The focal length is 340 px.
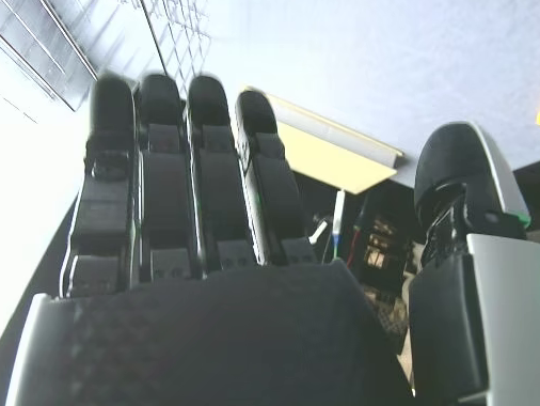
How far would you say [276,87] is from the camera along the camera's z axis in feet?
1.470

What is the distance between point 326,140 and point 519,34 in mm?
312

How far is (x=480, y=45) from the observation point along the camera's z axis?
0.260 m

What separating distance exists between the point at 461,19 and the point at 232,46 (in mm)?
245

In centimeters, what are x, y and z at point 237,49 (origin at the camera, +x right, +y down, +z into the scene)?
(-3.7, -17.4, 40.2)

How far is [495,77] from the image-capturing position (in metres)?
0.283

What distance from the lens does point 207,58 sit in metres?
0.439

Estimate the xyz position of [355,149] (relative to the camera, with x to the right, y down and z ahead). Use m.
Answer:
(0.132, -0.083, 0.521)

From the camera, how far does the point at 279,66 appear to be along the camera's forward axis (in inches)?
15.89

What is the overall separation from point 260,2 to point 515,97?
24.9cm

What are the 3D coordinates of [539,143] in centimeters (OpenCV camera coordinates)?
(28.7, -6.5, 33.7)

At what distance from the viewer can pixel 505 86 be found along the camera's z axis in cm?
28.8

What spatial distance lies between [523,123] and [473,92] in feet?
0.215

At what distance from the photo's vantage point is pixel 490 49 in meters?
0.260

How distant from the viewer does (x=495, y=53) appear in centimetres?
26.1

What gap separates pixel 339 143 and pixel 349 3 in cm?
26.1

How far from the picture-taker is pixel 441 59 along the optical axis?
11.51 inches
